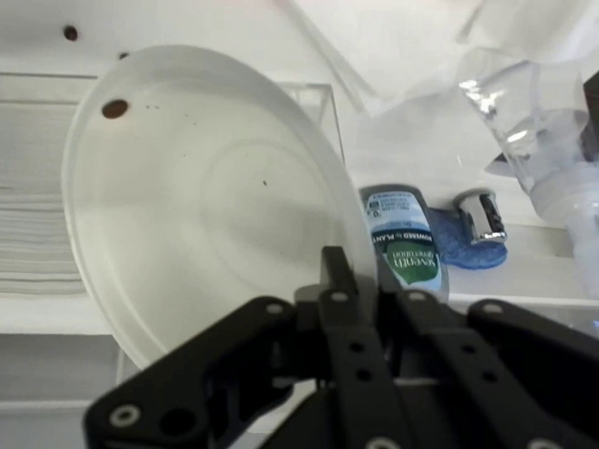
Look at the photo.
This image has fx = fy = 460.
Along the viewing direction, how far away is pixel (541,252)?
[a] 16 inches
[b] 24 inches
[b] 24 inches
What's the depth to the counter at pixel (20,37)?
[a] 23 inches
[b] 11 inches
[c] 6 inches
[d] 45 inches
[b] 11 inches
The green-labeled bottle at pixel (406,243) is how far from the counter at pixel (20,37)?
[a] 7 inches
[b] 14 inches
[b] 14 inches
